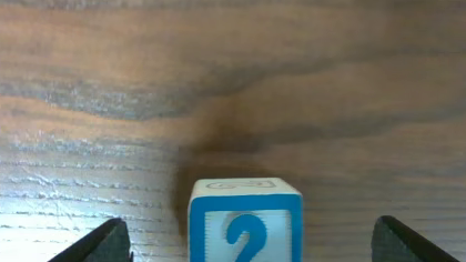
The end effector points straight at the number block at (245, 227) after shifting 0.0 centimetres right and 0.6 centimetres up.
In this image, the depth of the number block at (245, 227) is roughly 9.3 centimetres.
